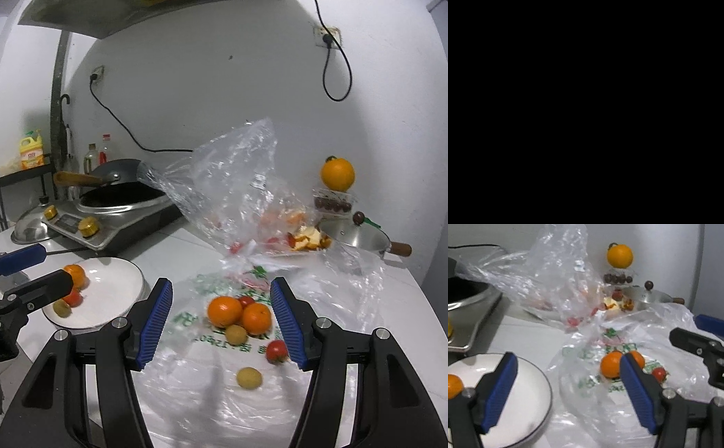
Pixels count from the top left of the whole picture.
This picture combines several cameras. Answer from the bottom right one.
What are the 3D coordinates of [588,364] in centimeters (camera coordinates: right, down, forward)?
(0.6, 5.0, 33.0)

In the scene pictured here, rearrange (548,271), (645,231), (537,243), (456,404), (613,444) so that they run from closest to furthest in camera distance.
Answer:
(456,404), (613,444), (537,243), (548,271), (645,231)

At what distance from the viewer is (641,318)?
38.7 centimetres

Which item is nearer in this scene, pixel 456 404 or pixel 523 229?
pixel 456 404

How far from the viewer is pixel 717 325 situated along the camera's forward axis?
0.579 feet

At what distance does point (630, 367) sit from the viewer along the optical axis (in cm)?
10.5

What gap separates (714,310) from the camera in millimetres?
617

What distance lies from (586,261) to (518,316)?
0.792 ft

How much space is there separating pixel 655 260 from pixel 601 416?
0.785 metres

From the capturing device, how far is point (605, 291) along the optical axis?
58.9cm

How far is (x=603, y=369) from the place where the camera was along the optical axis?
0.300 metres

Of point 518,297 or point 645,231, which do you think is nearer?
point 518,297

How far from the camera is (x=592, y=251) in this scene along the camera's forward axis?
0.691m

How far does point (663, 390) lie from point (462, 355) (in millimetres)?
346

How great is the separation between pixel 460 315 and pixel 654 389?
1.118ft

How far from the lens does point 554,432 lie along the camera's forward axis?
8.15 inches

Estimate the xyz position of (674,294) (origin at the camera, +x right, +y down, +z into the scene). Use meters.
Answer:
(0.493, -0.208, 0.918)

